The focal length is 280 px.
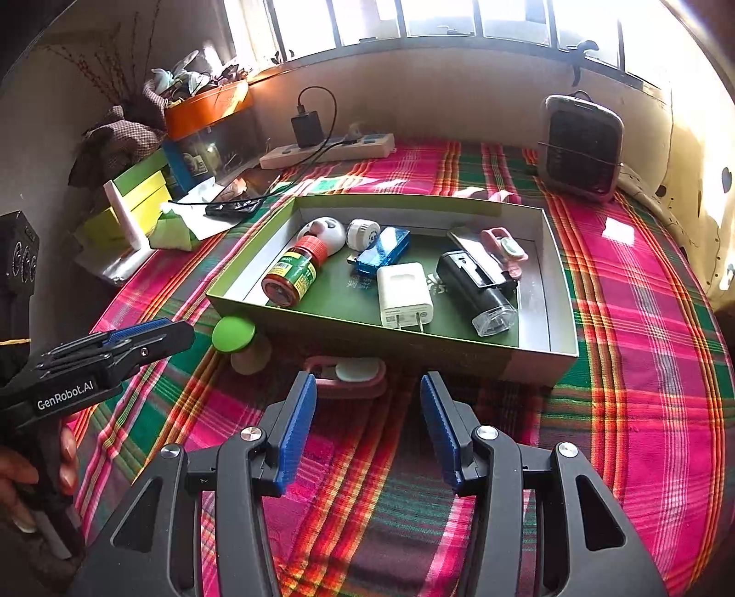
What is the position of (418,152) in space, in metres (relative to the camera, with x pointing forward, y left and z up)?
(0.420, -0.089, 0.263)

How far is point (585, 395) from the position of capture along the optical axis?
5.01 inches

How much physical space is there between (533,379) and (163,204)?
1.399 feet

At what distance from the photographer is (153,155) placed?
40.1 cm

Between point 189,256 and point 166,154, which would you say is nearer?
point 189,256

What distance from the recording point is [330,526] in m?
0.110

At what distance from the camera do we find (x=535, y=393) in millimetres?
137

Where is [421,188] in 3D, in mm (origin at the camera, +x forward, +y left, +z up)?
(313, -66, 143)

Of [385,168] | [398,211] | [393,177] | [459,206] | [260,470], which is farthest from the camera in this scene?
[385,168]

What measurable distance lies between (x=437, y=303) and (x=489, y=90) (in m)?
0.450

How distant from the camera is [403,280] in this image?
0.596 feet

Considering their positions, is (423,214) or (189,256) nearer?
(423,214)

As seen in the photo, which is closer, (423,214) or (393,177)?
(423,214)

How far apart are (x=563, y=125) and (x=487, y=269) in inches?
9.74

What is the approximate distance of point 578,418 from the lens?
120 mm

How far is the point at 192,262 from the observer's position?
0.981 ft

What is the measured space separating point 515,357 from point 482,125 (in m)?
0.483

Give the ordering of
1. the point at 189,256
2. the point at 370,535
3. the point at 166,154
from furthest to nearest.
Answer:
the point at 166,154, the point at 189,256, the point at 370,535

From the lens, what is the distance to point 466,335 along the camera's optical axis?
0.171 metres

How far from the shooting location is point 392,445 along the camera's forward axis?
0.136 metres

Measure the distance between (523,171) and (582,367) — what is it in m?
0.329

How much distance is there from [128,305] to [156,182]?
32.9 cm

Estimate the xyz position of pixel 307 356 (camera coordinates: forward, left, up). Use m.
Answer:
(0.182, 0.039, -0.032)
